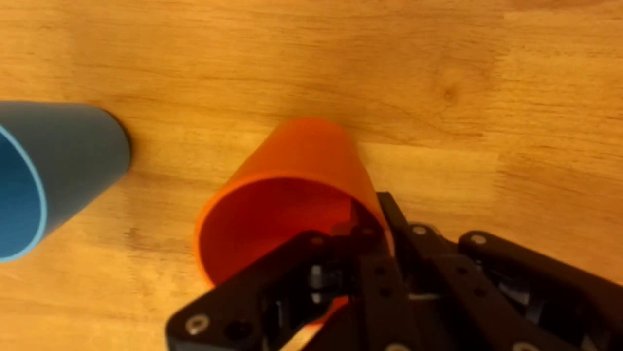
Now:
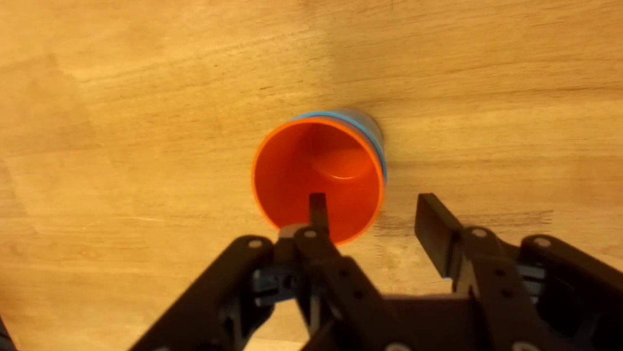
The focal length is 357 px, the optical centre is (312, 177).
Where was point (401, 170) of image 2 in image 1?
[154, 184]
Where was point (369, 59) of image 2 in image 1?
[114, 43]
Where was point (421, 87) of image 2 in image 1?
[174, 90]
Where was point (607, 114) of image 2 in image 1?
hidden
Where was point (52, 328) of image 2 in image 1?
out of view
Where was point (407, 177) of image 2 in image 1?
[161, 192]
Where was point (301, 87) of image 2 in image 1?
[33, 62]
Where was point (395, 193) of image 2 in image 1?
[149, 210]
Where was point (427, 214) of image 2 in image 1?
on the gripper
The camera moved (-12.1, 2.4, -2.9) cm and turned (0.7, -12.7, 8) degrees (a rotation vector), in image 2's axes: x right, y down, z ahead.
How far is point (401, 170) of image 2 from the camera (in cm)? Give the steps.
In image 1: (154, 184)
Lens distortion: small
With the camera's turn undone = (154, 184) rotated by (-0.7, 12.7, -8) degrees = (244, 203)
Disparity in x = 244 - 401 = -157 px
Pixels from centre = 244 - 312 = -68 px
Depth = (focal length * move right - pixels from centre * move ahead) / disparity = (357 * (-12.1) - (-68) * (-2.9)) / (-157) = (-4319.7 - 197.2) / (-157) = -4516.9 / (-157) = 28.8 cm
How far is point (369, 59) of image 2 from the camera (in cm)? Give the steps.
In image 1: (114, 43)
Lens distortion: small
With the camera's turn undone = (114, 43) rotated by (-0.7, 12.7, -8) degrees = (194, 81)
Disparity in x = 194 - 369 = -175 px
Pixels from centre = 194 - 312 = -118 px
Depth = (focal length * move right - pixels from centre * move ahead) / disparity = (357 * (-12.1) - (-118) * (-2.9)) / (-175) = (-4319.7 - 342.2) / (-175) = -4661.9 / (-175) = 26.6 cm
